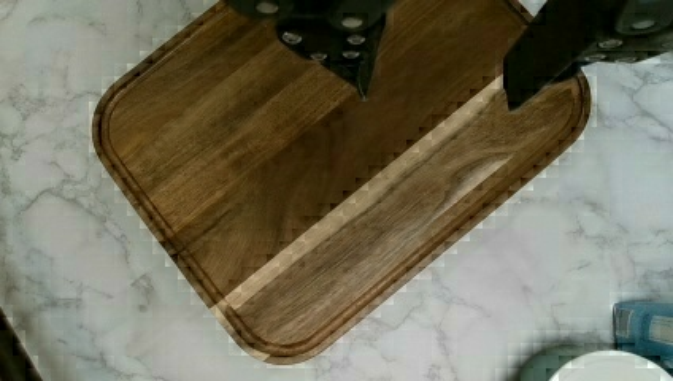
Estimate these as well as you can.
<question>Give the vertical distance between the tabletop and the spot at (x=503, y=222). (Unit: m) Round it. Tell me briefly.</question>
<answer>It's 0.00 meters up.</answer>
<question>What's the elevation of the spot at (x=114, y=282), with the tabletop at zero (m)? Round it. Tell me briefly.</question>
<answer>It's 0.00 meters up.</answer>
